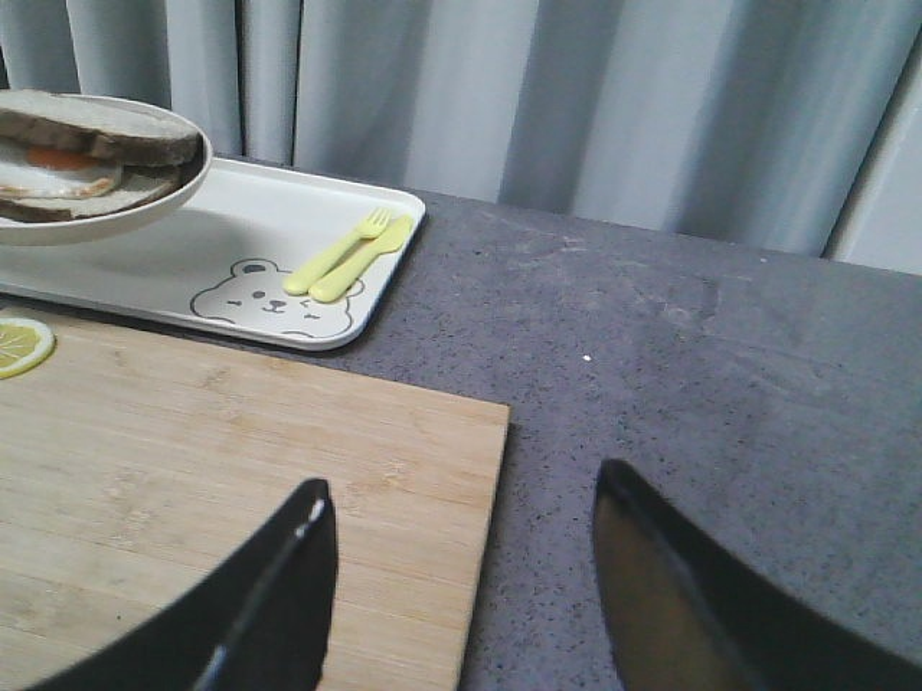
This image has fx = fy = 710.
How far does the sandwich sit to either side of the jaws in cm? Tell me briefly.
For the sandwich: 24 cm left.
How far does the white bowl-plate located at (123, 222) sit to either side of the jaws in cm? Tell me briefly.
For the white bowl-plate: 20 cm left.
How far does the fried egg sit to either side of the jaws in cm? Tell me briefly.
For the fried egg: 26 cm left.
How far does the lemon sit to either side of the jaws in cm? Tell me briefly.
For the lemon: 26 cm left.
